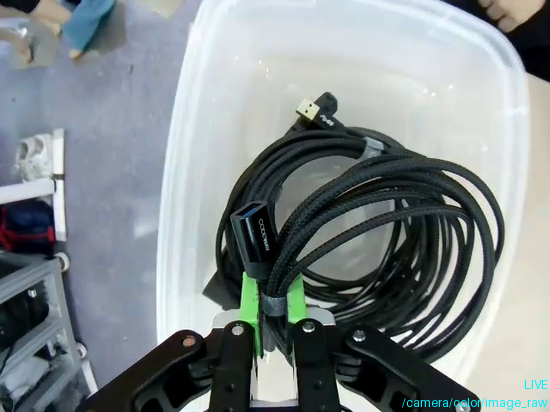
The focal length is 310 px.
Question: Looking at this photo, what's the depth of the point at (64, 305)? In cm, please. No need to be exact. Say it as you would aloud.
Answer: One hundred thirteen centimetres.

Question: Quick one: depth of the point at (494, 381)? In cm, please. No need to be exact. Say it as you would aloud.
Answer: Thirty-one centimetres.

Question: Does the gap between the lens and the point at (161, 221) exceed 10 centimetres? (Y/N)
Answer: Y.

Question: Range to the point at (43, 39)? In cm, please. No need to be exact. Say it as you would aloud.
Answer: One hundred seven centimetres.

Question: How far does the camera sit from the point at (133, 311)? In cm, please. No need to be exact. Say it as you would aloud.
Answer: One hundred twenty-five centimetres.

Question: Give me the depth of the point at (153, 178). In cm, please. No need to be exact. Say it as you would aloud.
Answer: One hundred sixteen centimetres.

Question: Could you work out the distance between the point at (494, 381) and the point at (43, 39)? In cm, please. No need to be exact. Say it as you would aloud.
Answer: One hundred ninety-eight centimetres.

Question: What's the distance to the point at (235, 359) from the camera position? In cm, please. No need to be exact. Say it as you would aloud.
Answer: Nine centimetres.

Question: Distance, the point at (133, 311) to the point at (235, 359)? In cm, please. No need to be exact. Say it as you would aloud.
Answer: One hundred thirty-eight centimetres.

